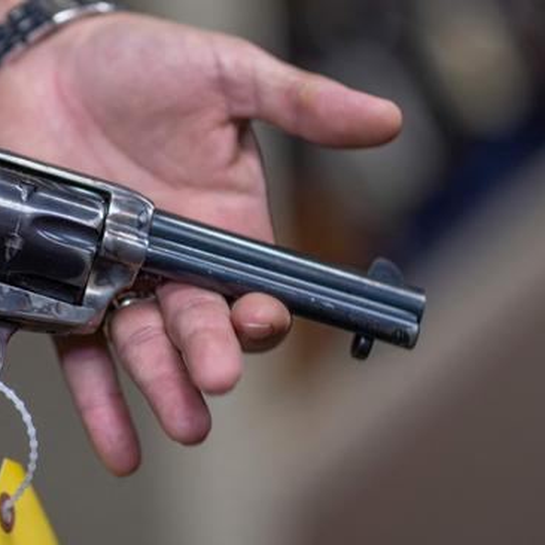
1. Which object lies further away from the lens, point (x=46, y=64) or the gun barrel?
point (x=46, y=64)
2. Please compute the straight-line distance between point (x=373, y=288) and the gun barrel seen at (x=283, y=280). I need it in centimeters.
3.7
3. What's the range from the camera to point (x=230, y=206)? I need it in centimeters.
76.8
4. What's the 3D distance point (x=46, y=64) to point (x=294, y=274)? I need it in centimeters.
18.2
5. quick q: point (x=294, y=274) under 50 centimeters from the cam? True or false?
false
